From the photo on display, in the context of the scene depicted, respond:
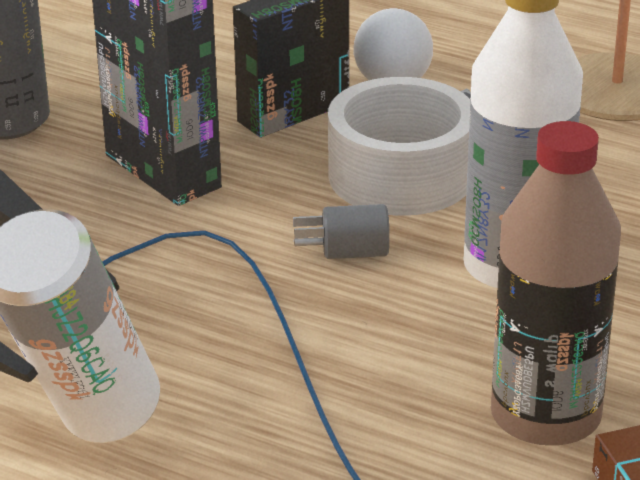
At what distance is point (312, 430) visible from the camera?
3.174 ft

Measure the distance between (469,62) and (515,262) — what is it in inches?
17.00

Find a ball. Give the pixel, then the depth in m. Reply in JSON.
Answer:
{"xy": [393, 45], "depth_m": 1.241}

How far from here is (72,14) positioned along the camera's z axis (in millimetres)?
1381

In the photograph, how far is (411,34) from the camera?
1244mm

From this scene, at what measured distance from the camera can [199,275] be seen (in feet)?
3.57

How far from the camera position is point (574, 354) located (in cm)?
92.2

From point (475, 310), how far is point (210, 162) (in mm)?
211

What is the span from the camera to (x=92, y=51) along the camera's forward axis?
133.0 cm

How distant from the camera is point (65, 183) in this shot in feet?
3.86

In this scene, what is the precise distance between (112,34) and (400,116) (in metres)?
0.20

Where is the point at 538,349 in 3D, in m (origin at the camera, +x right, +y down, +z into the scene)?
(0.113, 0.057, 0.921)

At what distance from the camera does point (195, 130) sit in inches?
44.59

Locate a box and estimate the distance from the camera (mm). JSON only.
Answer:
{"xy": [288, 60], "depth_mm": 1206}

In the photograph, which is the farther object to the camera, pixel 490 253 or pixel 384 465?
pixel 490 253

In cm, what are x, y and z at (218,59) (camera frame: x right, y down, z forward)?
(-7.5, -13.3, 131.8)

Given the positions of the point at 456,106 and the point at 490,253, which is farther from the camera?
the point at 456,106

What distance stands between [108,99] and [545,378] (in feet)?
1.28

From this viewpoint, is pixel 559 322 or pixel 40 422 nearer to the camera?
pixel 559 322
